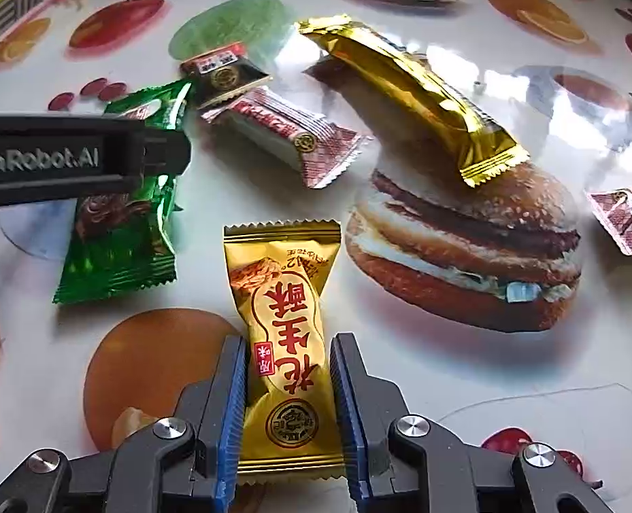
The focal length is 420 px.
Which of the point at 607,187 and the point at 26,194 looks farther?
the point at 607,187

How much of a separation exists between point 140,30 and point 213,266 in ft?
0.709

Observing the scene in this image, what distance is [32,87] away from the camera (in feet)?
0.772

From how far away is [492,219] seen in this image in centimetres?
15.1

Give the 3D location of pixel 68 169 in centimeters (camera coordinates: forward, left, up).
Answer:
(7.7, 5.3, 1.8)

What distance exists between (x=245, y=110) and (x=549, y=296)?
5.58 inches

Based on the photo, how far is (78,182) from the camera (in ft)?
0.263

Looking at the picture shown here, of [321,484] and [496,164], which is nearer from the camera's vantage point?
[321,484]

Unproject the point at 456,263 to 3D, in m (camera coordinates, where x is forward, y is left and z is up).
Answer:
(0.144, -0.050, -0.003)

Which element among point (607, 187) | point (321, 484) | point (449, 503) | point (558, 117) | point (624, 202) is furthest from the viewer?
point (558, 117)

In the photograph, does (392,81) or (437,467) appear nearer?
(437,467)

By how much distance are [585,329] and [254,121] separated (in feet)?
0.501

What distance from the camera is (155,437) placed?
0.073 metres

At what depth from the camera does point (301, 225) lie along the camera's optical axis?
0.133 m

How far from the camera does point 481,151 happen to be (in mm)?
153

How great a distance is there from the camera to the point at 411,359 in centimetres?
12.9

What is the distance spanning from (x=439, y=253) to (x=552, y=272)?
45 mm

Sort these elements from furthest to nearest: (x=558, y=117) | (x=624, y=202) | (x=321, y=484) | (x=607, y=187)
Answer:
1. (x=558, y=117)
2. (x=607, y=187)
3. (x=624, y=202)
4. (x=321, y=484)

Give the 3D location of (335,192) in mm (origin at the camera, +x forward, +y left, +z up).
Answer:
(163, -8, 25)

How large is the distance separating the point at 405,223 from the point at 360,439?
0.308 ft

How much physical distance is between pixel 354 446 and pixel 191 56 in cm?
23.1

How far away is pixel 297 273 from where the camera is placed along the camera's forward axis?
12.1cm

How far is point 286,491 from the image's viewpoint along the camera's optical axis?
11.1 cm
